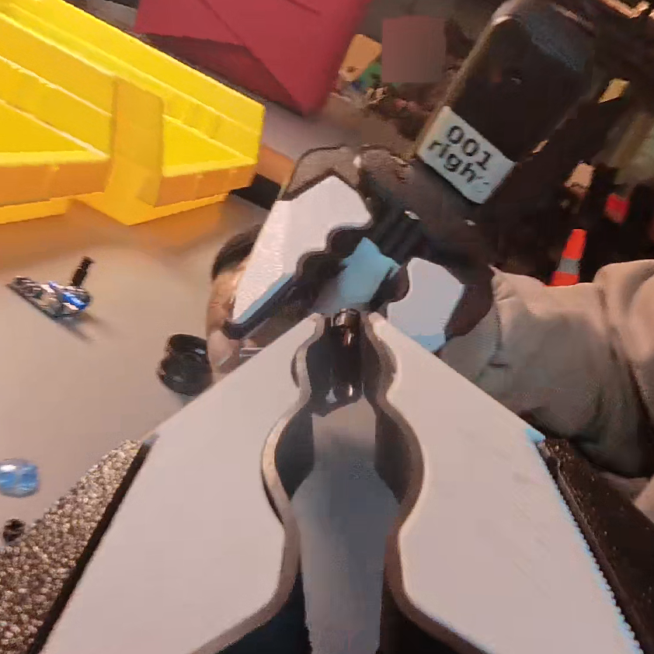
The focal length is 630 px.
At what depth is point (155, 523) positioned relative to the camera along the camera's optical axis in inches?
3.18

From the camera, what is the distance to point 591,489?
8.4 centimetres

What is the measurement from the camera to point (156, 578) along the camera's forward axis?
2.87 inches

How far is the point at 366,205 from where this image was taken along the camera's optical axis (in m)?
0.258

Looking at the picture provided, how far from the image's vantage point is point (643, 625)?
65 mm

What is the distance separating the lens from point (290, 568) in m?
0.073

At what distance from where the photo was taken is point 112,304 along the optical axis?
1.274 ft

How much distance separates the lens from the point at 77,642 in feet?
0.215

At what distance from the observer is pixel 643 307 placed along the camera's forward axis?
41.9 centimetres

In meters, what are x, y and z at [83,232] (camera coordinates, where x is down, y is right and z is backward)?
(-0.063, -0.172, -0.463)
